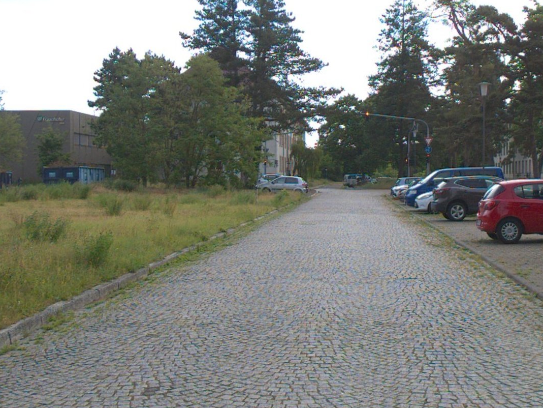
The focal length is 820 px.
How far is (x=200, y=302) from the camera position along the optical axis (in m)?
10.3

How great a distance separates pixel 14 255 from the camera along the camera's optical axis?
12.3 metres

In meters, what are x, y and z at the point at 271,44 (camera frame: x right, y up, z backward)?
(-0.01, 14.76, -79.13)

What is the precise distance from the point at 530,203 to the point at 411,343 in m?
12.6

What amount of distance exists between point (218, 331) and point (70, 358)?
1.53 metres

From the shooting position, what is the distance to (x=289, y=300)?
1004 cm

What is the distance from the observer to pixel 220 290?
11161mm

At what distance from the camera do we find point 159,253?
15.5m

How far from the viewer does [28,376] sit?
6.80 m

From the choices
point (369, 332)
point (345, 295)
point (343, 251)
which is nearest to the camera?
point (369, 332)

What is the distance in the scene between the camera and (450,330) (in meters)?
8.23

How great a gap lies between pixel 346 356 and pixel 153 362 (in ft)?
5.42

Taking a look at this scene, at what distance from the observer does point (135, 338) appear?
8137mm

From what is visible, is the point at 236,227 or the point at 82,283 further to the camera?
the point at 236,227

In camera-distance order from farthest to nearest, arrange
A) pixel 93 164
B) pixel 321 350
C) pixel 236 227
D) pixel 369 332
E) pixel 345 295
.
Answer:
1. pixel 93 164
2. pixel 236 227
3. pixel 345 295
4. pixel 369 332
5. pixel 321 350

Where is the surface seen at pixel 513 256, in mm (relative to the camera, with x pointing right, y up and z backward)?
(4728, -973, -15870)

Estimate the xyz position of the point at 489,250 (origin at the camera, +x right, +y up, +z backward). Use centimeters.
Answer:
(454, -93, -1697)

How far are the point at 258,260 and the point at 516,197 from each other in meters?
7.63

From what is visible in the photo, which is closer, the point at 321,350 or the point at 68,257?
the point at 321,350

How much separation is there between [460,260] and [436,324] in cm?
694

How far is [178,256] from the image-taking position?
16346mm

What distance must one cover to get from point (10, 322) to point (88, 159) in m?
53.0

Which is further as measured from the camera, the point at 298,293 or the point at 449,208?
the point at 449,208
